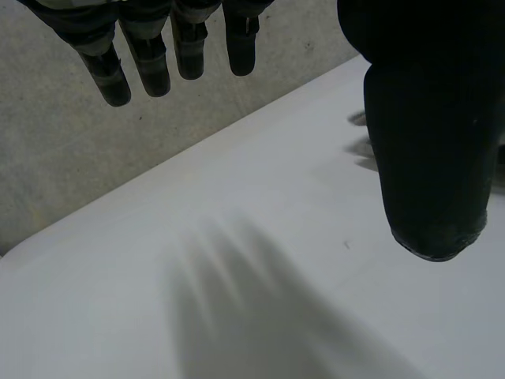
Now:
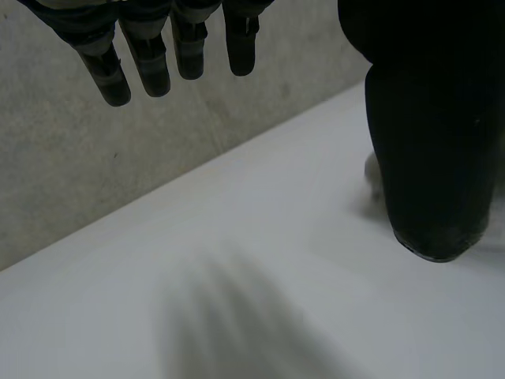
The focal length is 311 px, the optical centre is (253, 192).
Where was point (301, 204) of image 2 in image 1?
[335, 150]
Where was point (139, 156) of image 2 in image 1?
[163, 119]
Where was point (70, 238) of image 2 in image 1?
[101, 199]
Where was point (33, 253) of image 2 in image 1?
[67, 214]
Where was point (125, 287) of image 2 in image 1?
[161, 235]
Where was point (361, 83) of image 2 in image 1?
hidden
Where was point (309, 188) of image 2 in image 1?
[342, 136]
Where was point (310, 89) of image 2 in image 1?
[335, 47]
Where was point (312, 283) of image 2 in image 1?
[354, 217]
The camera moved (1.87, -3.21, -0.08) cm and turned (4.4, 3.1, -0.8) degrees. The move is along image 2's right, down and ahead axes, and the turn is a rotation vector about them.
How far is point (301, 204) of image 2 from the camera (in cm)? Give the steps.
Match in image 1: (335, 150)
Lens distortion: small
Corrected for the turn = (335, 150) rotated by (-4.4, -3.1, 0.8) degrees = (317, 176)
Parallax in y = 176 - 204 = -28 px
Pixels from centre = 176 - 192 = -16 px
Depth = (focal length * move down - pixels from centre * move ahead) / parallax = (311 * (-3.21) - (-16) * (-0.08)) / (-28) = (-998.31 - 1.28) / (-28) = -999.59 / (-28) = 35.7 cm
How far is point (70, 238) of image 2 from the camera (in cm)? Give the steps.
Match in image 1: (101, 199)
Lens distortion: small
Corrected for the turn = (101, 199) rotated by (-4.4, -3.1, 0.8) degrees = (79, 221)
Parallax in y = 221 - 238 = -17 px
Pixels from centre = 221 - 192 = 29 px
Depth = (focal length * move down - pixels from centre * move ahead) / parallax = (311 * (-3.21) - 29 * (-0.08)) / (-17) = (-998.31 - (-2.32)) / (-17) = -995.99 / (-17) = 58.6 cm
